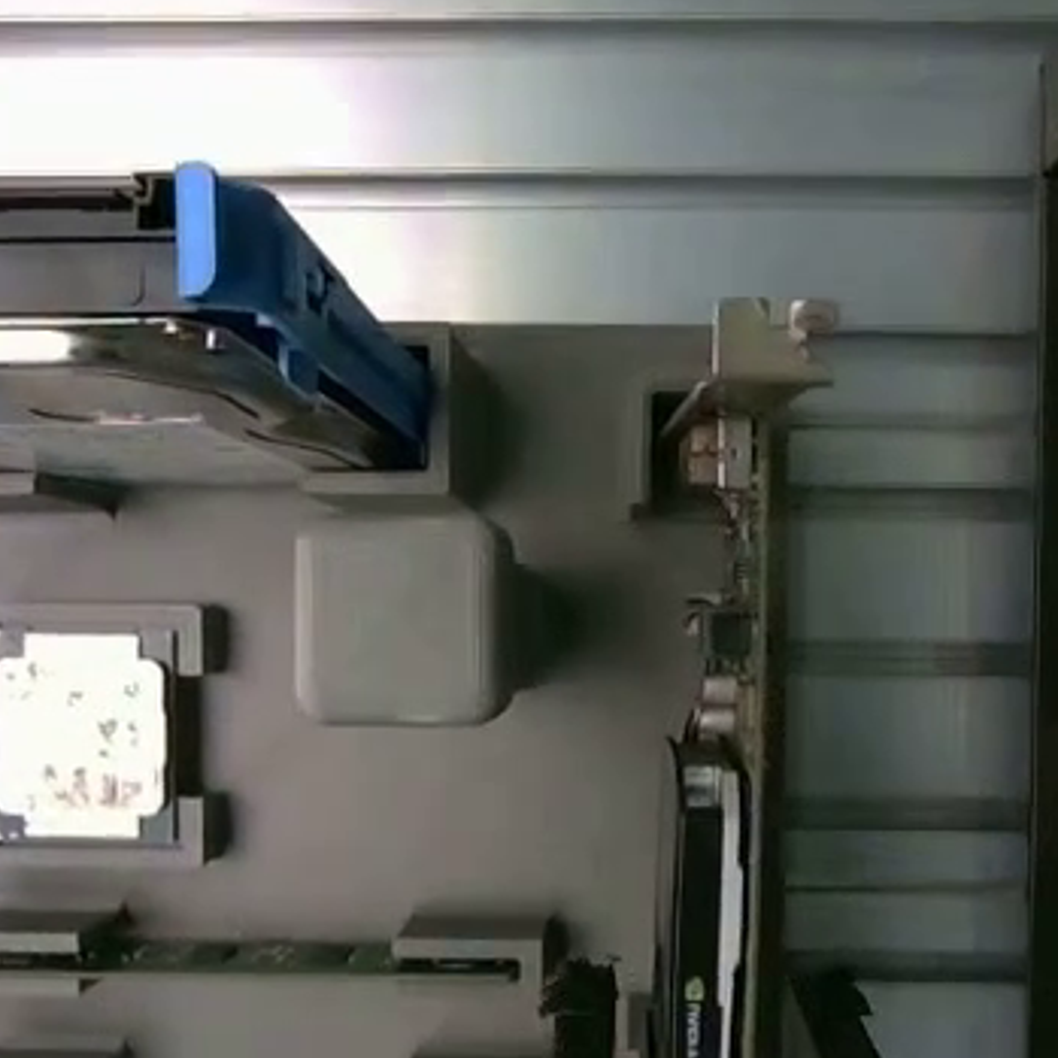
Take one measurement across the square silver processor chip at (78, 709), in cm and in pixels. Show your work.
Physical size ≈ 5.0 cm
Edges: (78, 635), (78, 838)
Size in pixels = 838 - 635 = 203 px
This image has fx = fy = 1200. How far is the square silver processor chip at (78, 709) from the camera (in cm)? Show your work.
Distance = focal length × physical size / size in pixels = 1200 × 5.0 / 203 = 29.6 cm
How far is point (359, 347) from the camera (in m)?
0.208
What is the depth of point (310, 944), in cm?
30.2
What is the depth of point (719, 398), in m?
0.204
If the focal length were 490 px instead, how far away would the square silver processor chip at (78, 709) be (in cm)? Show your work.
Distance = focal length × physical size / size in pixels = 490 × 5.0 / 203 = 12.1 cm
